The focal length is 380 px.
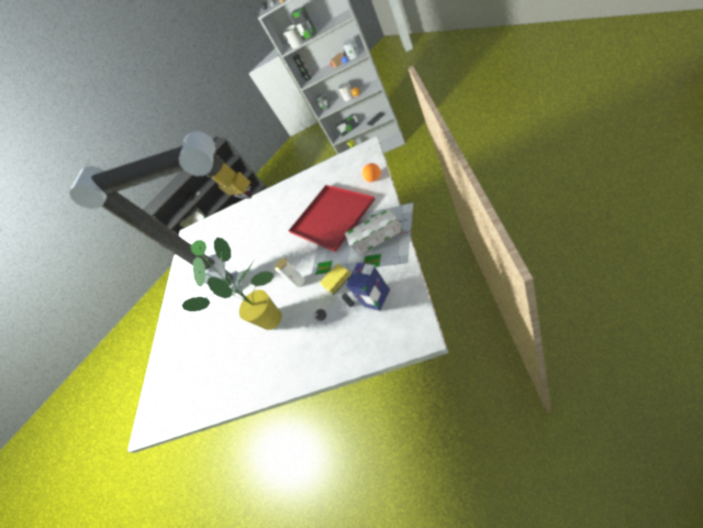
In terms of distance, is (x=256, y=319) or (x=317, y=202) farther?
(x=317, y=202)

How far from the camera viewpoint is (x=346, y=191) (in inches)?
66.10

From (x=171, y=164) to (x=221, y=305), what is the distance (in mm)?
662

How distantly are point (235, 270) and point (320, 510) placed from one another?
47.25 inches

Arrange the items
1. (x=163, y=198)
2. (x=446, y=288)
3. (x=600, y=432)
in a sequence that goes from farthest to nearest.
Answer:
(x=163, y=198)
(x=446, y=288)
(x=600, y=432)

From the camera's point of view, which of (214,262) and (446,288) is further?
(446,288)

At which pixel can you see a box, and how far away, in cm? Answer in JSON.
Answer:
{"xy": [368, 286], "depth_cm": 117.2}

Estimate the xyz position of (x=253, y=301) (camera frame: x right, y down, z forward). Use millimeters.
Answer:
(-348, 134, 1350)

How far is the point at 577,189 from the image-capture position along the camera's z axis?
7.184 ft

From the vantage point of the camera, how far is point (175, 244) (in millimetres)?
1407

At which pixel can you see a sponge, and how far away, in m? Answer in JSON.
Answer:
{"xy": [335, 278], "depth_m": 1.373}

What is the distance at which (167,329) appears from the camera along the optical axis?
5.497 feet

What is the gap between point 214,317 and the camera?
158.7 centimetres

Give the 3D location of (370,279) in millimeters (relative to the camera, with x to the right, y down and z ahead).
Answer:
(59, 49, 1177)

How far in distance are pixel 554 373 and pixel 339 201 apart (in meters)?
1.22

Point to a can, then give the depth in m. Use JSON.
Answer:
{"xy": [289, 273], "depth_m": 1.406}

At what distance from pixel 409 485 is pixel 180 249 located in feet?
4.60

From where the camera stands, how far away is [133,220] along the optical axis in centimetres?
129.4

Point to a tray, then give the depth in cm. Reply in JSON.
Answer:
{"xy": [331, 217], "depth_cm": 162.8}

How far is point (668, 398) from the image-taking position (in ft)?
4.89

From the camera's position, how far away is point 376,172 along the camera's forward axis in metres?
1.59
